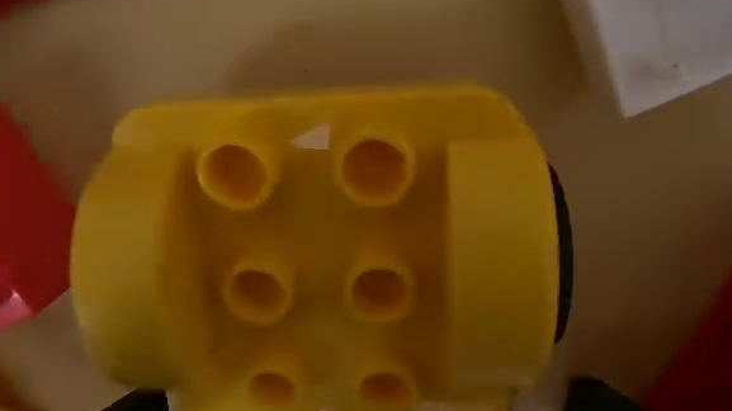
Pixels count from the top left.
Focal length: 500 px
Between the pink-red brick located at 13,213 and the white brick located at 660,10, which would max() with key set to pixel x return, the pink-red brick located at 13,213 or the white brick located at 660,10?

the white brick

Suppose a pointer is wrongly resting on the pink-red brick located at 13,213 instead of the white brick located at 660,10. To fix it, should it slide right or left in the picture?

right

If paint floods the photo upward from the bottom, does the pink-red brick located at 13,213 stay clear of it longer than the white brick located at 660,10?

no

